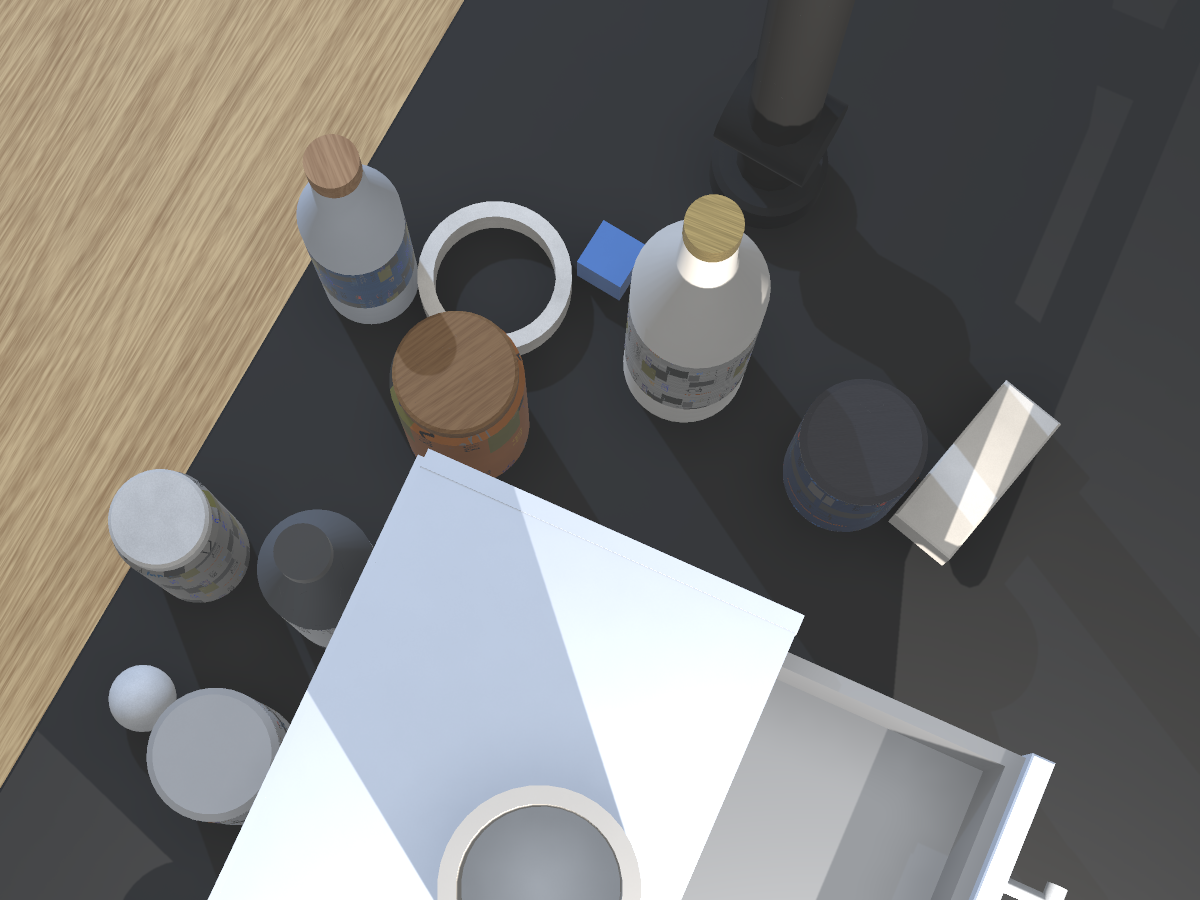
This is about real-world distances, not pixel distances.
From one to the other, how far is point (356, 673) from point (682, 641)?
0.159 m

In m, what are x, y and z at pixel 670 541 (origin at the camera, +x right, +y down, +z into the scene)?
(0.044, 0.056, 1.335)

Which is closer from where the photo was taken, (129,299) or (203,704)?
(203,704)

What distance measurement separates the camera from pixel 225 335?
2172mm

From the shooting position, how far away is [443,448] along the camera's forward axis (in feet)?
4.013

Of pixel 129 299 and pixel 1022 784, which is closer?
pixel 1022 784

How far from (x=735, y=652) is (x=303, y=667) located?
1.193ft

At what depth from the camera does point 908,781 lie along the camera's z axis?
1125 millimetres

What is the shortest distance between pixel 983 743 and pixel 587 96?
528 millimetres

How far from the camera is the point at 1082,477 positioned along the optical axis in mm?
1345

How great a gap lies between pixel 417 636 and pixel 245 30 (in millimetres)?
1322

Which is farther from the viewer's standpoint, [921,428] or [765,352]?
[765,352]

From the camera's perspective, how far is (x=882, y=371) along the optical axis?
4.451 ft

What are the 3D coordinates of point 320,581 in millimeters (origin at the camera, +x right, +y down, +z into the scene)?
(-148, 70, 1147)

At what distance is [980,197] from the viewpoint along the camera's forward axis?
4.523ft

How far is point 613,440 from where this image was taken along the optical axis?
134.6cm

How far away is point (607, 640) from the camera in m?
1.053
